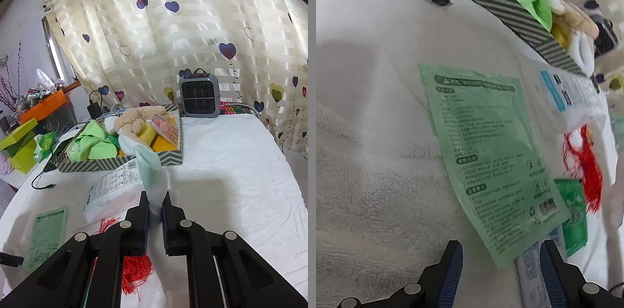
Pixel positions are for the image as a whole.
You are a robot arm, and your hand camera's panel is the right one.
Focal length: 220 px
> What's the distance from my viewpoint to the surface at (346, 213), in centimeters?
Maybe 8.8 centimeters.
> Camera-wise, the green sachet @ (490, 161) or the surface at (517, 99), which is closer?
That's the green sachet @ (490, 161).
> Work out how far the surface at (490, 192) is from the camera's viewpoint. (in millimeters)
Somewhere near 147 millimeters.
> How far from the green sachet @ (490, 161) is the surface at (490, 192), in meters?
roughly 0.022 meters
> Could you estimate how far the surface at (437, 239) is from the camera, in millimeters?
It's 113 millimeters away.
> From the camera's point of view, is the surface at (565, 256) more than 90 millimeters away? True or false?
True.
